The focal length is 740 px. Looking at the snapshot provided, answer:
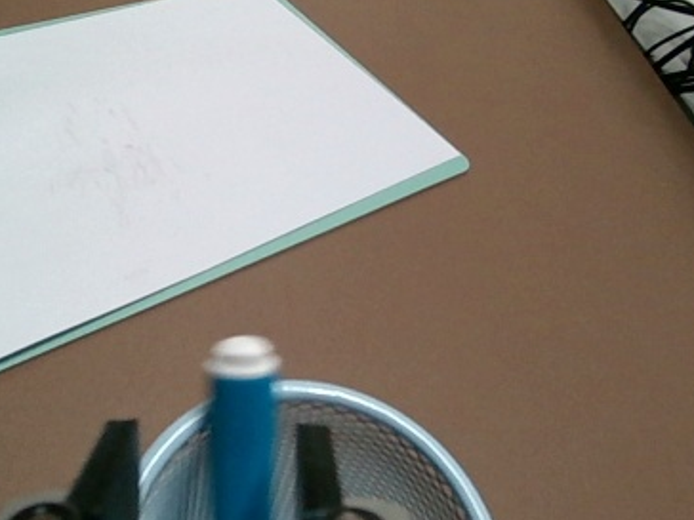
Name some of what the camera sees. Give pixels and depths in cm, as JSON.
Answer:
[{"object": "blue marker", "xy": [243, 503], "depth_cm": 14.8}]

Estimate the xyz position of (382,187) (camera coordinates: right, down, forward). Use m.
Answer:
(0.018, -0.039, 0.399)

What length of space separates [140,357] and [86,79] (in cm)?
18.7

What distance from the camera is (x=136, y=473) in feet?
0.513

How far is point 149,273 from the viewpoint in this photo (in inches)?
12.74

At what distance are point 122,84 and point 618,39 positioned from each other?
0.386 meters

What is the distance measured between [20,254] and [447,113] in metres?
0.269

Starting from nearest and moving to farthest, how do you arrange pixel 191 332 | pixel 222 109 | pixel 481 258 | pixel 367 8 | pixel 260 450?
pixel 260 450, pixel 191 332, pixel 481 258, pixel 222 109, pixel 367 8

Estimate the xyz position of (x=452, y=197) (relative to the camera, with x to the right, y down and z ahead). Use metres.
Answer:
(0.057, -0.035, 0.410)

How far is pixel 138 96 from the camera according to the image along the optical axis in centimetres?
40.1

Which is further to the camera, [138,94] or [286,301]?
[138,94]

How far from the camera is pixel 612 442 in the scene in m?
0.329

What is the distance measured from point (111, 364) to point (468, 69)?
0.321 meters

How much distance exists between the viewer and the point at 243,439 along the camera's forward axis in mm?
145

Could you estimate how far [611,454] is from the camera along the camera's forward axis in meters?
0.325

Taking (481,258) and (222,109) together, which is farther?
(222,109)

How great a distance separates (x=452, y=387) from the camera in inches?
12.85

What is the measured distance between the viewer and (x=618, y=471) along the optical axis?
320 millimetres
